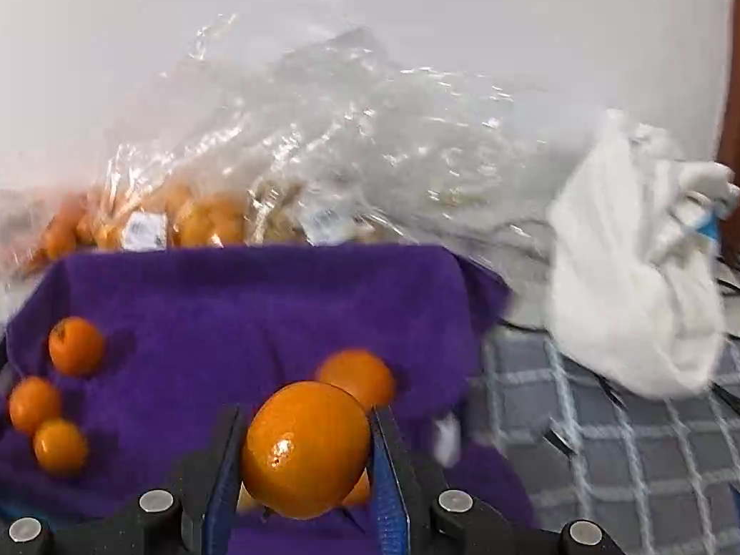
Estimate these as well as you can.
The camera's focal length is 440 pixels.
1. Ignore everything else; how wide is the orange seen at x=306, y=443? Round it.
3 centimeters.
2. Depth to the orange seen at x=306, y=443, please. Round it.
10 centimeters.
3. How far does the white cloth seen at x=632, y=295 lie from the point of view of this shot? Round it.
19 centimeters.
